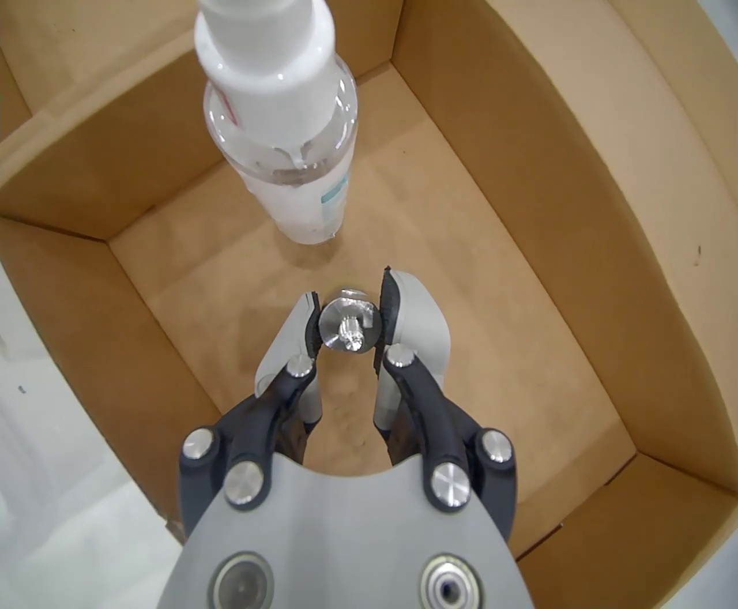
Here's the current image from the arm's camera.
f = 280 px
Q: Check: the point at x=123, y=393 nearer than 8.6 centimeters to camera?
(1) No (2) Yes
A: 1
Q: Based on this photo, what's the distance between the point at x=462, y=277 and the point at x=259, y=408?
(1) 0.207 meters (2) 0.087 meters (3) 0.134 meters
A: 3
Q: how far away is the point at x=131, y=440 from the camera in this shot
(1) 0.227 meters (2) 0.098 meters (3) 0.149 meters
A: 2
